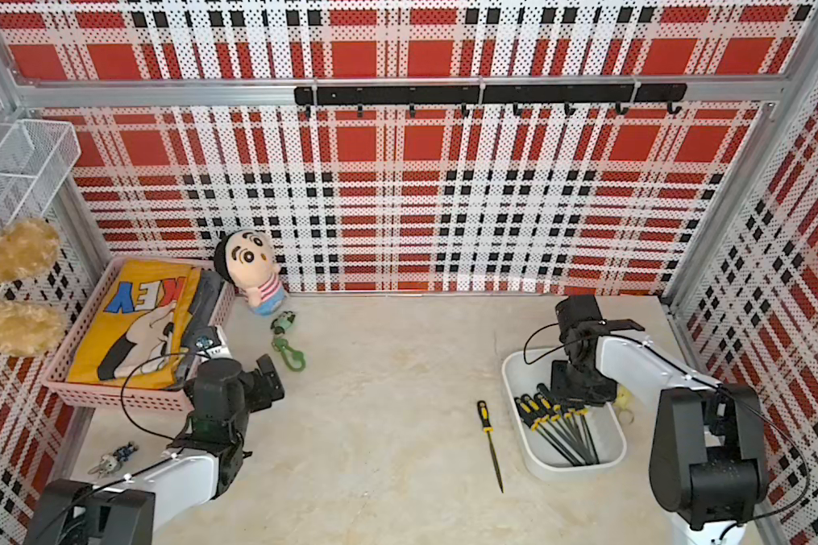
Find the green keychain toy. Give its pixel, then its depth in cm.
(295, 359), 114.0 cm
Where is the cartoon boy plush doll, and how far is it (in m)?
(250, 260), 1.104 m
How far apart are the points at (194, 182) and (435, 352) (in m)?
0.550
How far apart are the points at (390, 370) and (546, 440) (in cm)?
31.1
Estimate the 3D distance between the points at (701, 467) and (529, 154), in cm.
65.2
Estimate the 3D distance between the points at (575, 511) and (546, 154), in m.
0.610
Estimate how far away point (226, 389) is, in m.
0.729
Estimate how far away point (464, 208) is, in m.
1.138
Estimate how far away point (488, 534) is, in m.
0.918
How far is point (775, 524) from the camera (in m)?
0.973
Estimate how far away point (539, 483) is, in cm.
96.9
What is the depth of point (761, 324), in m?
1.018
